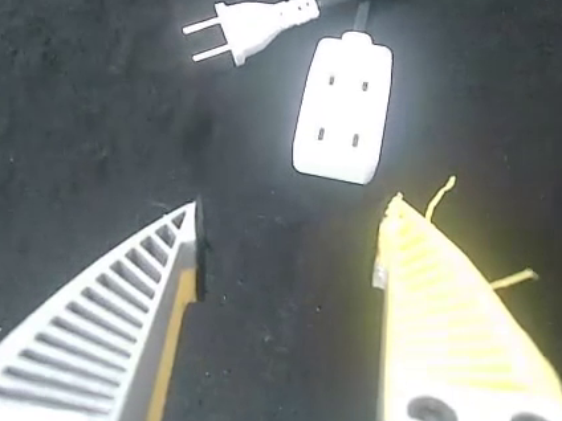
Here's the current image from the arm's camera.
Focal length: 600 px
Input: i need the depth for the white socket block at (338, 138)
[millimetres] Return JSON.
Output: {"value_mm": 205}
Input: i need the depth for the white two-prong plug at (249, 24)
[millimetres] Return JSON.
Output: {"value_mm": 230}
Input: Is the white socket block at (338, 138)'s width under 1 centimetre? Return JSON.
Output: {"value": false}
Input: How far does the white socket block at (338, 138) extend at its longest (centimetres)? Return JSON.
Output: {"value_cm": 5.6}
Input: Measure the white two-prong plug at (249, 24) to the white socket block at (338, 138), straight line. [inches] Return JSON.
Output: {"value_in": 2.3}
